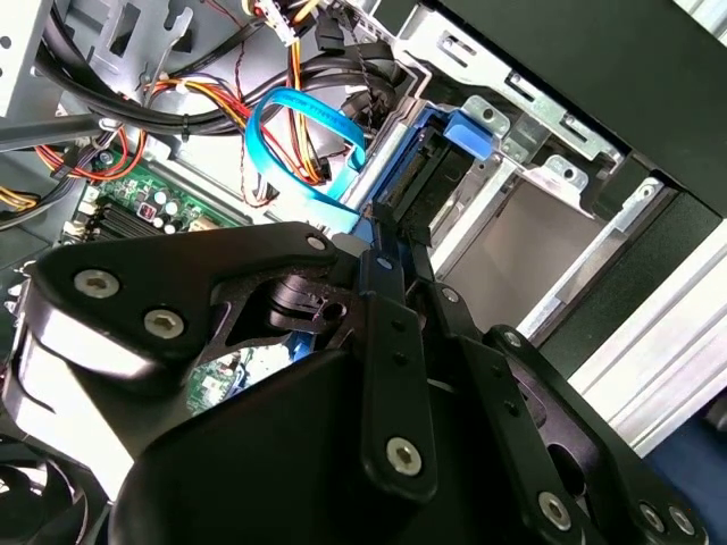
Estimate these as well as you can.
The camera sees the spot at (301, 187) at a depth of 143 mm.
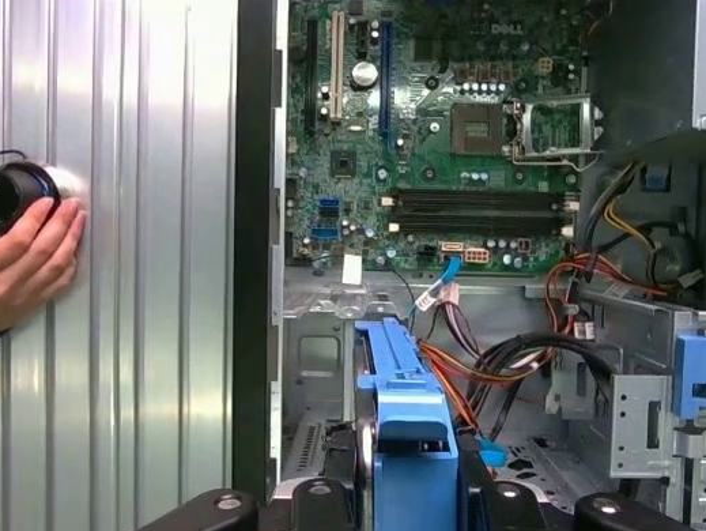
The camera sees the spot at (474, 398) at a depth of 406 mm.
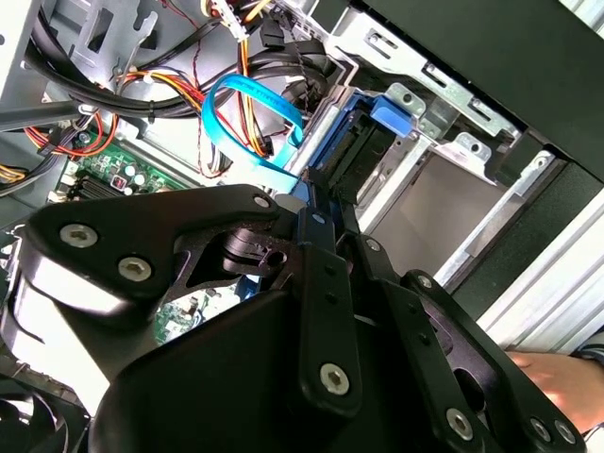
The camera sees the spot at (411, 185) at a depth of 310 mm.
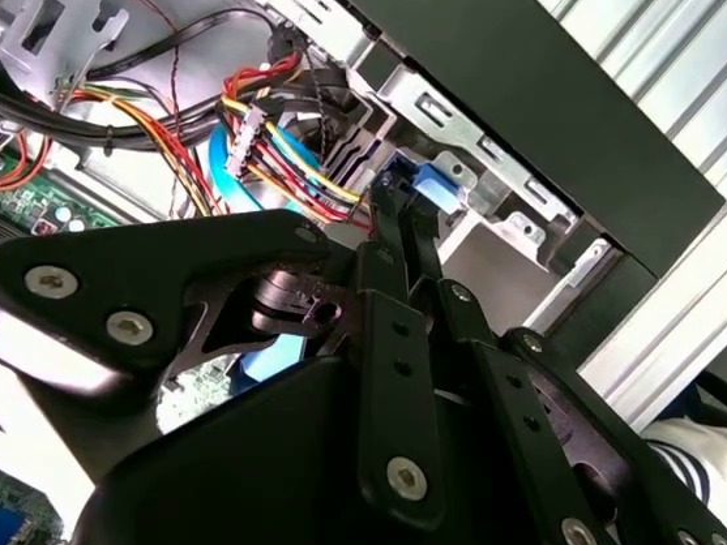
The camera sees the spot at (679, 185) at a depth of 176 mm.
